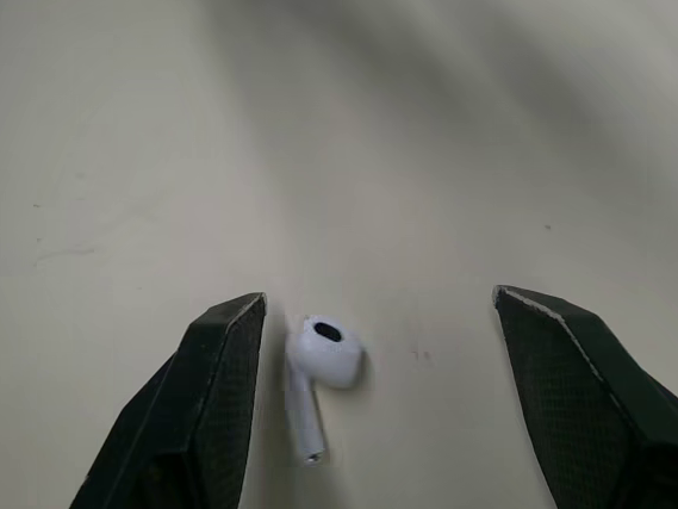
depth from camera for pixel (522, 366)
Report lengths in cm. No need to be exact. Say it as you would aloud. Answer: nine centimetres
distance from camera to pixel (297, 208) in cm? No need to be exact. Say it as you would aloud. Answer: twelve centimetres
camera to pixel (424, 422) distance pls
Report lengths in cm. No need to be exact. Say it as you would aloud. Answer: ten centimetres
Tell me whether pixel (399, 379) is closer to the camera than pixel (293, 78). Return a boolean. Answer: true
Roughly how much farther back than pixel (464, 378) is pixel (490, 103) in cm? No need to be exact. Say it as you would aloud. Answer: four centimetres
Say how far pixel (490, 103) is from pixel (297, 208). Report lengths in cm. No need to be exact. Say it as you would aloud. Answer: seven centimetres
